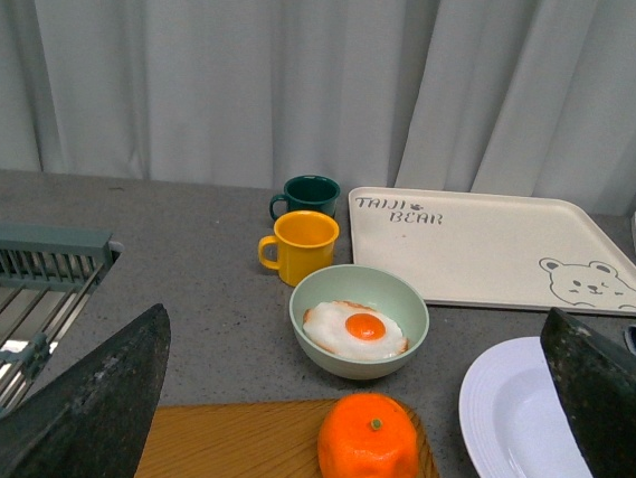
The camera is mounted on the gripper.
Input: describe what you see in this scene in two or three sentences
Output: a dark grey surface holds a yellow mug, a dark green mug, a pale green bowl with a fried egg in it, and a cream tray with a bear drawing. an orange fruit sits on a wooden board near the front, with a white plate to the right and part of a grey-green rack on the left. light grey curtains hang behind everything, and two dark gripper fingers show at the sides.
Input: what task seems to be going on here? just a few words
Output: probably picking up or moving kitchen items
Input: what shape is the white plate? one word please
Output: round
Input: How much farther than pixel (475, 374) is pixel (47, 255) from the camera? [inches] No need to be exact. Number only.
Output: 8
